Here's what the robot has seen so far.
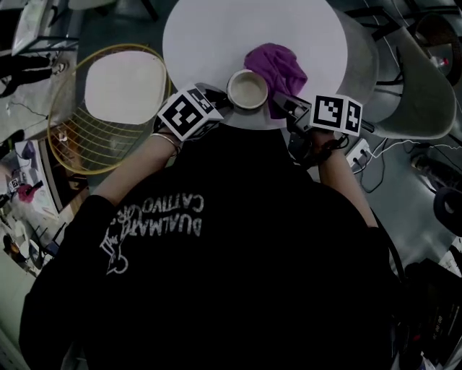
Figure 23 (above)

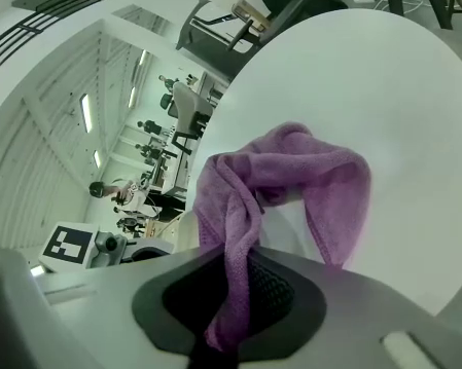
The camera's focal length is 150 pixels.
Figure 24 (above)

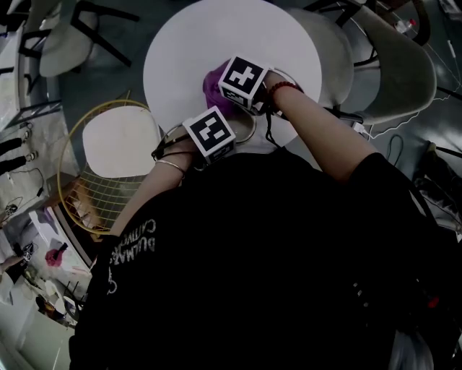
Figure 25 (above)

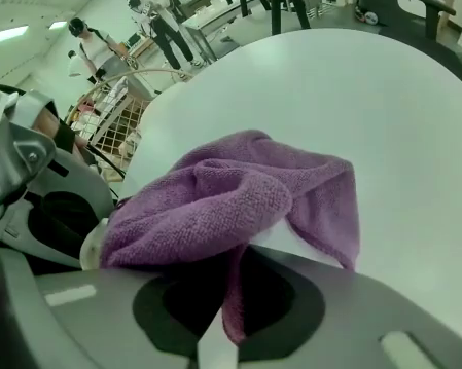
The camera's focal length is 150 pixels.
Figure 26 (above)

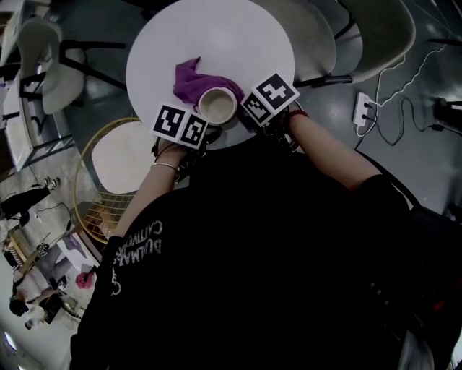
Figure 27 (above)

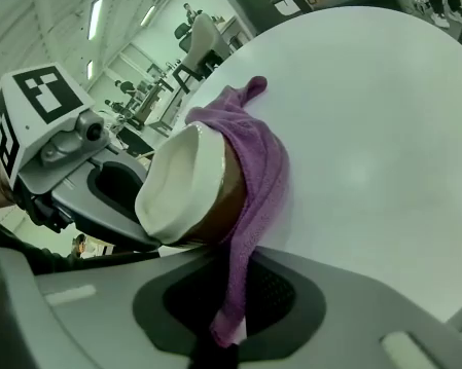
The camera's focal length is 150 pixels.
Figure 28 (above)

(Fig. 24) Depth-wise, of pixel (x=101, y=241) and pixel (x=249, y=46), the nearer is pixel (x=101, y=241).
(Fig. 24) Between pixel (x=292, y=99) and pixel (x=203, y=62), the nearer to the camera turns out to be pixel (x=292, y=99).
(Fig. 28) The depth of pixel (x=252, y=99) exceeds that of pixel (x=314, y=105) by 66 mm.
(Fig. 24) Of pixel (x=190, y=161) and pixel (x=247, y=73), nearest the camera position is pixel (x=247, y=73).
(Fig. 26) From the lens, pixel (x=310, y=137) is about 129 mm away.
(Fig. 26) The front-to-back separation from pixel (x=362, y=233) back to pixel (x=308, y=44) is 59 mm.
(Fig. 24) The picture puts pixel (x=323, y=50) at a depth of 132 mm.
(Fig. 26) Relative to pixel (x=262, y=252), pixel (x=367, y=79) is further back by 22 mm.
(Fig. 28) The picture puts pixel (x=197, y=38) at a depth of 782 mm.
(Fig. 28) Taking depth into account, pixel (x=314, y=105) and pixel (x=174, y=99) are 1545 mm apart.
